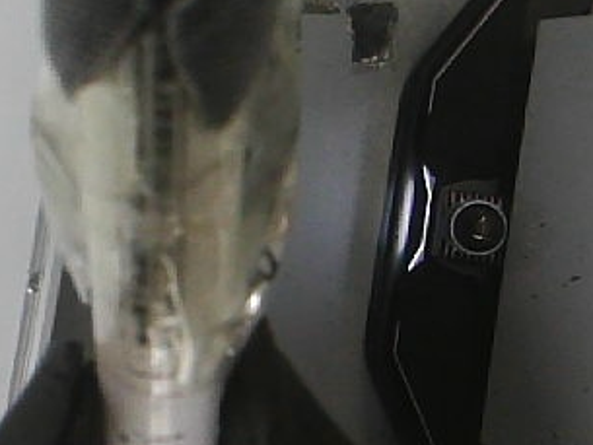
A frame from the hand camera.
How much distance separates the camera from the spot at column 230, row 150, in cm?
It's roughly 9.0 centimeters from the lens.

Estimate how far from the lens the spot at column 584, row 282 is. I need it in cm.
Maybe 75.7 centimeters.

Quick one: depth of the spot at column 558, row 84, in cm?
About 84.1 centimeters.

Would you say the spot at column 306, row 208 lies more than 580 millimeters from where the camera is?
Yep

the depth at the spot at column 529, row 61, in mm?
928 millimeters, roughly.

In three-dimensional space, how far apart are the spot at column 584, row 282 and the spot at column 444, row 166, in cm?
~25.5 centimeters

